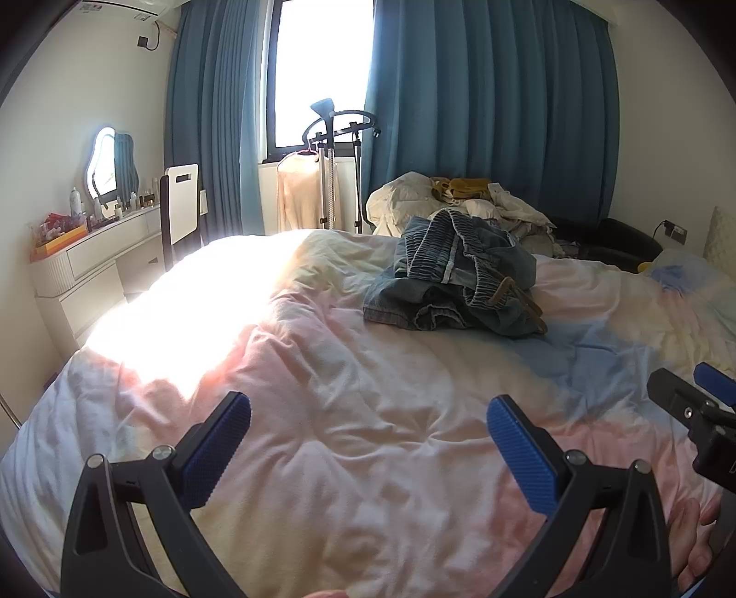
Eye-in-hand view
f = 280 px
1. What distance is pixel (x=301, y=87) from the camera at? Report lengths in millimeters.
Approximately 1314mm.
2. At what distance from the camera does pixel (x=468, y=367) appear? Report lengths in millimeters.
It's about 333mm away.
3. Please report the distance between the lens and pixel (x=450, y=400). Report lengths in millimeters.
Depth: 281mm.
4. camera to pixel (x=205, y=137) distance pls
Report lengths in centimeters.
Estimated at 130.3cm.
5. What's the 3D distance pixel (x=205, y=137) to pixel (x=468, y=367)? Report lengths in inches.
approx 75.5in
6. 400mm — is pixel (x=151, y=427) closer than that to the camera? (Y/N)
Y.
